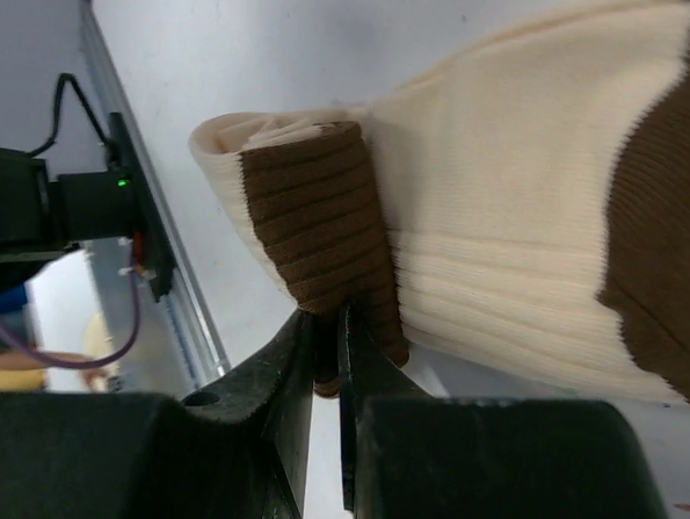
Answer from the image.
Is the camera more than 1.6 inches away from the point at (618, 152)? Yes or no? Yes
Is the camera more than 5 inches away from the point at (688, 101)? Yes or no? No
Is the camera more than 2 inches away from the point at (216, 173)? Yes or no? Yes
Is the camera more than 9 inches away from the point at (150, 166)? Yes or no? Yes
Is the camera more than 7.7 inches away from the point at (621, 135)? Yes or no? No
